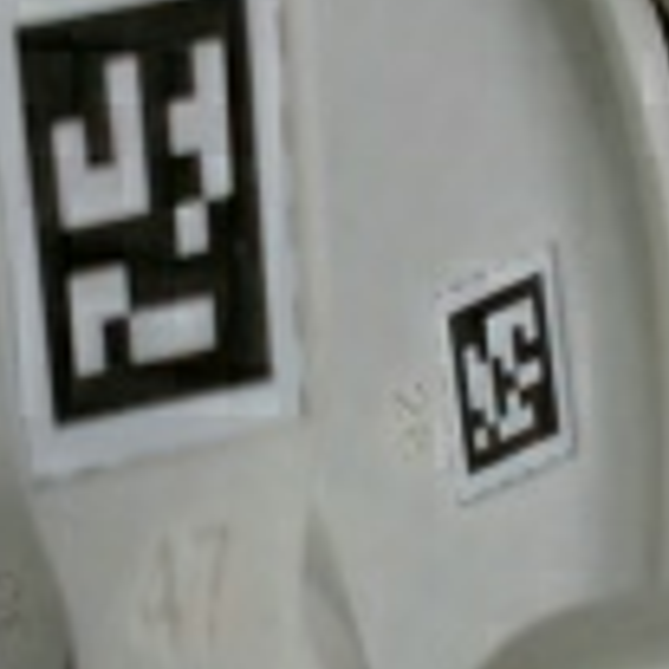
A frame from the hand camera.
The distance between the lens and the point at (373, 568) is 218 mm.
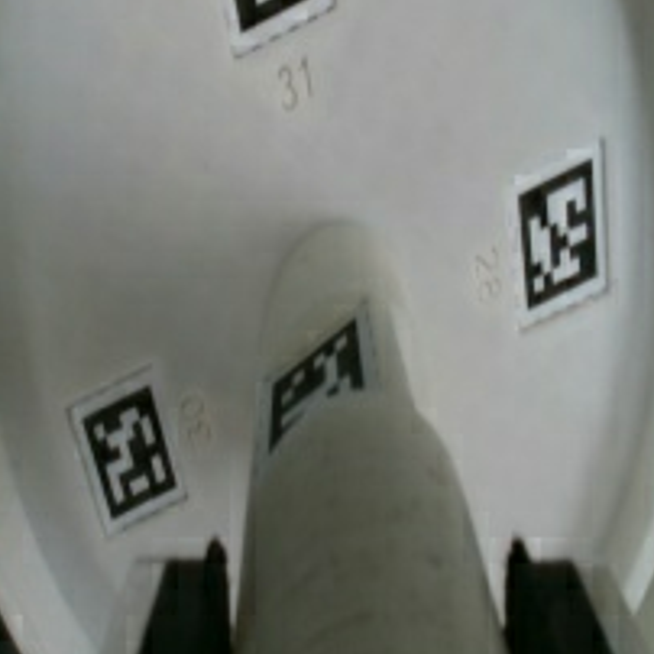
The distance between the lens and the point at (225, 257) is 139 mm.
